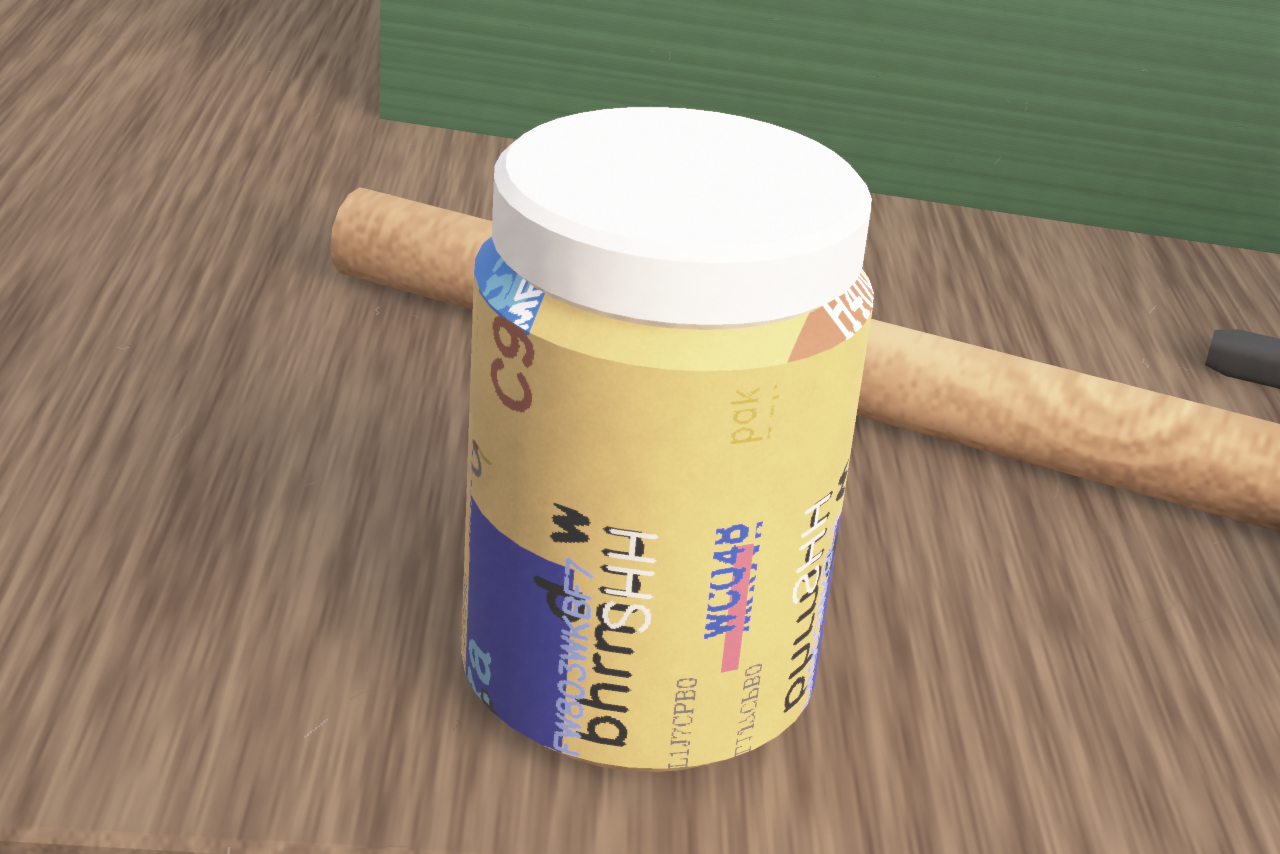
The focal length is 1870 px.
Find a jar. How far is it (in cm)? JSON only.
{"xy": [660, 431], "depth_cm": 30.8}
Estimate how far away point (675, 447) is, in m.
0.310
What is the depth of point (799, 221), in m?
0.308
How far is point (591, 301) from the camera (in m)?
0.303
